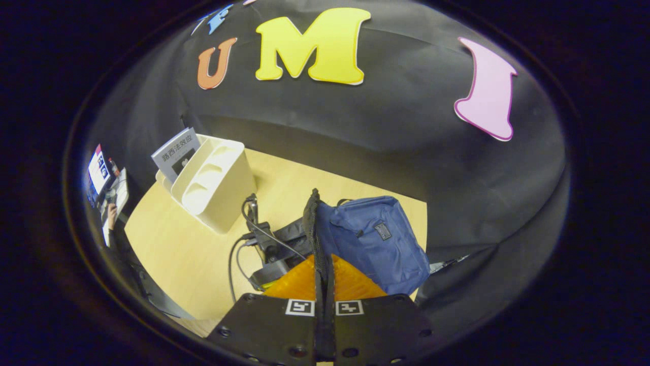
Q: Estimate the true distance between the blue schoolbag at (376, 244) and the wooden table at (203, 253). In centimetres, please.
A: roughly 48.1 centimetres
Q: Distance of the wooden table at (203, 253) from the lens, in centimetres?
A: roughly 32.9 centimetres
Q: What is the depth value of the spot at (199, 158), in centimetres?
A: roughly 37.9 centimetres
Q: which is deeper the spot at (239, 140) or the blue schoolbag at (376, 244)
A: the spot at (239, 140)
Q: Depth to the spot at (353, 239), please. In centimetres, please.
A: roughly 34.7 centimetres
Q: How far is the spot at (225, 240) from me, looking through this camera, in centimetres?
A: roughly 37.0 centimetres
